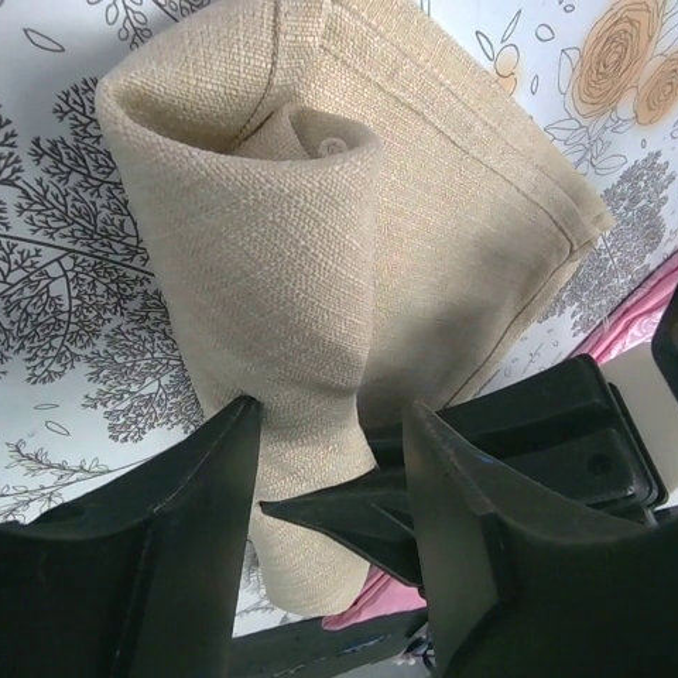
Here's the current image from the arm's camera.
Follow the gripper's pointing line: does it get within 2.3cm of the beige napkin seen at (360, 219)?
No.
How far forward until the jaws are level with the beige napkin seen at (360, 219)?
Along the tool axis, the beige napkin seen at (360, 219) sits beyond the tool tip by 1.0cm.
